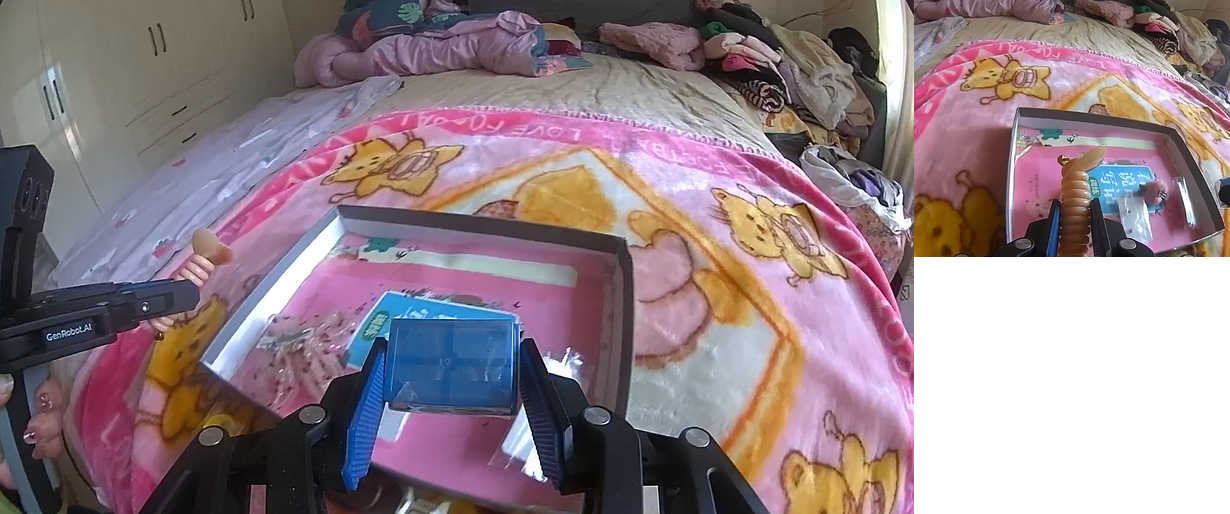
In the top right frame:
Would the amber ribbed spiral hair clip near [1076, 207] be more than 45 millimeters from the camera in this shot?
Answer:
Yep.
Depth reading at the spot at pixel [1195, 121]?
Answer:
537 millimeters.
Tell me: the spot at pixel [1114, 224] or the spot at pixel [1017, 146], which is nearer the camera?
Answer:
The spot at pixel [1114, 224].
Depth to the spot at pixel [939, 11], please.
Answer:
856 millimeters.
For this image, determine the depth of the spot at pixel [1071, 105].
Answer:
408 millimeters.
